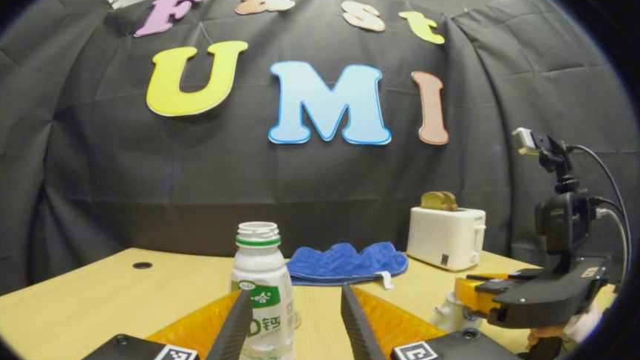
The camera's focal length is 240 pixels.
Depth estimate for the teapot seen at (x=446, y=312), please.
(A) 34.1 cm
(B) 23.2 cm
(B) 23.2 cm
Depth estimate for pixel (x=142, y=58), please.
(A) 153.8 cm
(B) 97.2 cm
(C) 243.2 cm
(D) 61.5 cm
(D) 61.5 cm
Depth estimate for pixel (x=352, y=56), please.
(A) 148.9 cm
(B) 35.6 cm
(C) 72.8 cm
(C) 72.8 cm
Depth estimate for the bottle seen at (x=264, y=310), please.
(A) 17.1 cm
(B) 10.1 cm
(A) 17.1 cm
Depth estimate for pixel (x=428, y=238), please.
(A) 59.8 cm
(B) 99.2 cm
(A) 59.8 cm
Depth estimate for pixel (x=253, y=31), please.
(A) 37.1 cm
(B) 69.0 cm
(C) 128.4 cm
(B) 69.0 cm
